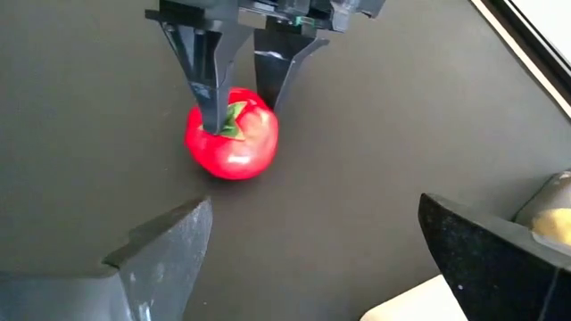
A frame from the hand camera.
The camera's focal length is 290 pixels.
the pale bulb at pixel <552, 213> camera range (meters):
0.257
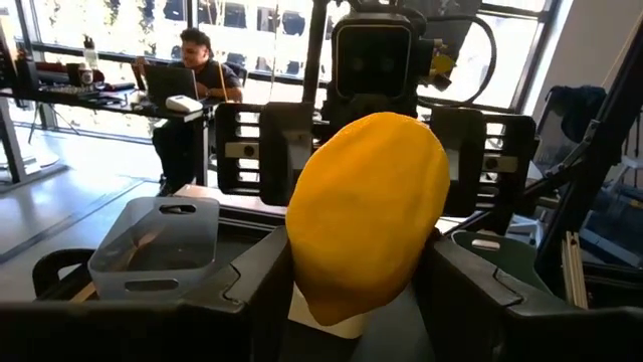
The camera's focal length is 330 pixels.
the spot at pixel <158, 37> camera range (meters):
2.809
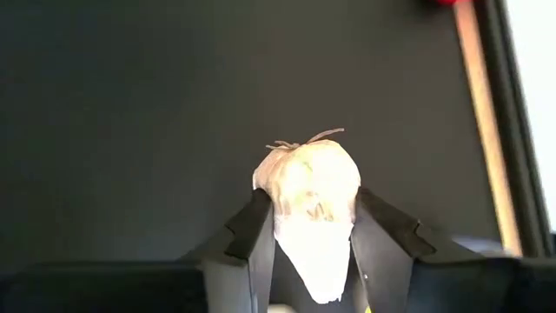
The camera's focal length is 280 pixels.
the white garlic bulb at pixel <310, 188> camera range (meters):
0.093
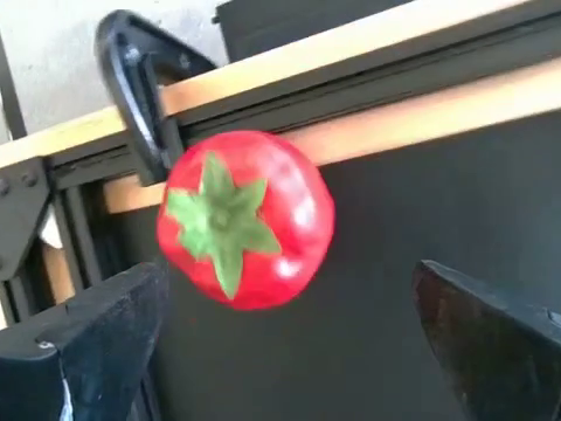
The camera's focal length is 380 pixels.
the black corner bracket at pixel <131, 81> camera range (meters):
0.157
